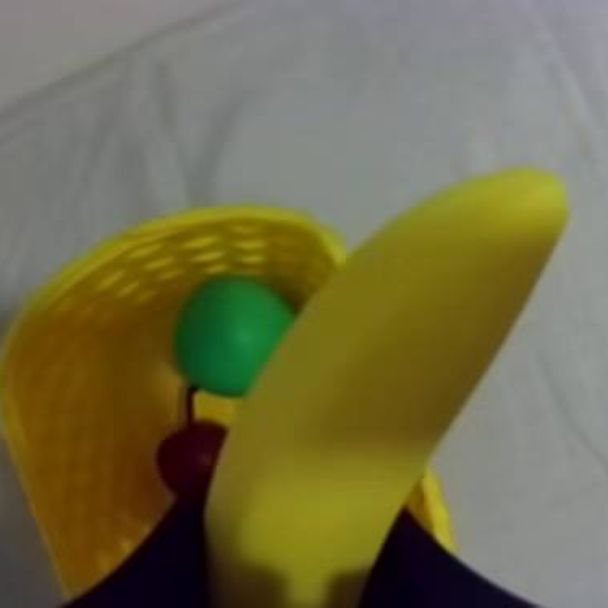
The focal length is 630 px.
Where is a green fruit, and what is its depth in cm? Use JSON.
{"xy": [236, 317], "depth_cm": 33.2}
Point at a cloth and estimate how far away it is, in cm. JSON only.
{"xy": [327, 105], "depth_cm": 39.5}
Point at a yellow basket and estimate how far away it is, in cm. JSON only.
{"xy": [89, 382], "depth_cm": 33.6}
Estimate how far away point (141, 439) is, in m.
0.360
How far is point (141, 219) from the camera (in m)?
0.419
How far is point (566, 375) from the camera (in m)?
0.355
